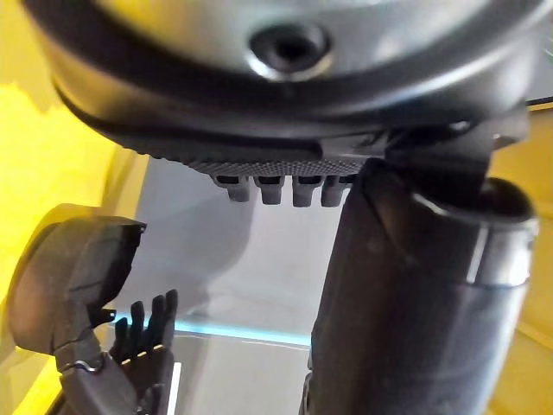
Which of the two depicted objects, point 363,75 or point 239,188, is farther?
point 239,188

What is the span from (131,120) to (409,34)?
54 millimetres

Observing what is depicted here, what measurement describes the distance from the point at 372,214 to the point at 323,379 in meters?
0.05

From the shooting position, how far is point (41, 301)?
205 mm

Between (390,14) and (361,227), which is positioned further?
(361,227)

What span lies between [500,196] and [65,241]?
298 millimetres

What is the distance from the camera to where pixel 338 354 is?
6.8cm

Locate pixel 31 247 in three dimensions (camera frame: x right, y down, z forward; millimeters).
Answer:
(-221, 23, 220)

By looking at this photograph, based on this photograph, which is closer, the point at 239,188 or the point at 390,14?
the point at 390,14

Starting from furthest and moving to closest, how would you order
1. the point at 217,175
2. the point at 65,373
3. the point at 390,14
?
1. the point at 65,373
2. the point at 217,175
3. the point at 390,14

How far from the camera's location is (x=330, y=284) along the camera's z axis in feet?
0.24

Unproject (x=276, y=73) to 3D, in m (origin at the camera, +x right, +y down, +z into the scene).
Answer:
(-0.002, -0.026, 0.046)

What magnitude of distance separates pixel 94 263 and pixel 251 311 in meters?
0.43

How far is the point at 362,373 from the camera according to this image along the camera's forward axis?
61mm

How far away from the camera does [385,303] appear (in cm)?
5.5

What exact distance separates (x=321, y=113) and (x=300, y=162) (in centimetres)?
2.5

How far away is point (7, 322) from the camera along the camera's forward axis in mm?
200

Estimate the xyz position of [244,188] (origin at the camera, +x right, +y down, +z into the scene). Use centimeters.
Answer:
(-2.0, -1.5, 11.7)

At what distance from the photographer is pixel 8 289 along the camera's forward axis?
0.652ft

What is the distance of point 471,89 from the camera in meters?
0.05

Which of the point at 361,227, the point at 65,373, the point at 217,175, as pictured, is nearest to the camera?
the point at 361,227

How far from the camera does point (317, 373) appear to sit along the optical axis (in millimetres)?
79

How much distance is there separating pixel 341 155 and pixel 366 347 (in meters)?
0.04
